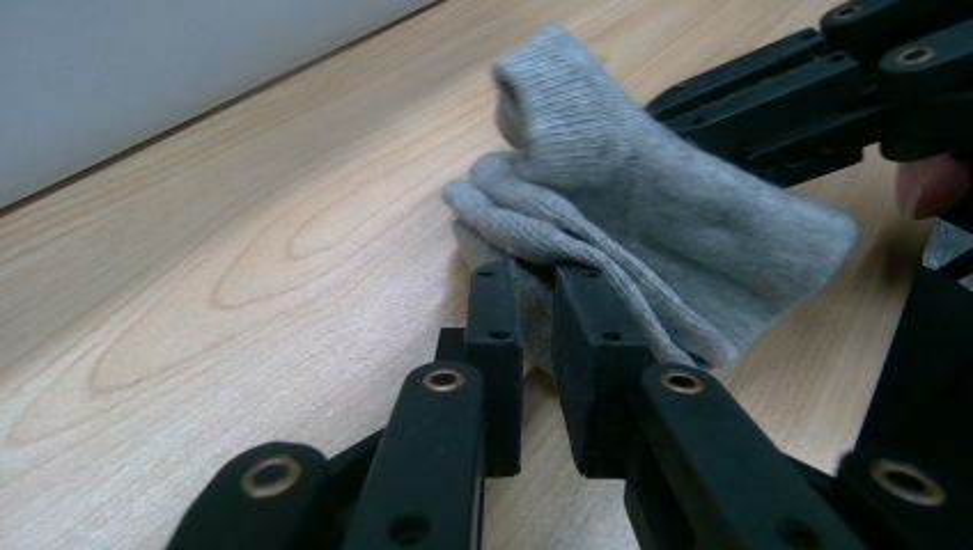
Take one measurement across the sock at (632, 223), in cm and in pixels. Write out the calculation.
Real size ≈ 6.4 cm
Edge pixels: (505, 140), (777, 319)
Size in pixels = √((777 − 505)² + (319 − 140)²) = 326 px
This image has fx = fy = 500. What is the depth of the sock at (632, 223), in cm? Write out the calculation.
Distance from the camera = focal length × real size ÷ size in pixels = 500 × 6.4 ÷ 326 = 9.8 cm
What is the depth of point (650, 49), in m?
0.21
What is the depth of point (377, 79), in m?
0.18
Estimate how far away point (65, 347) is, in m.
0.11
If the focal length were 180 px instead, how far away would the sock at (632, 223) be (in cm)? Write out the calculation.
Distance from the camera = focal length × real size ÷ size in pixels = 180 × 6.4 ÷ 326 = 3.5 cm
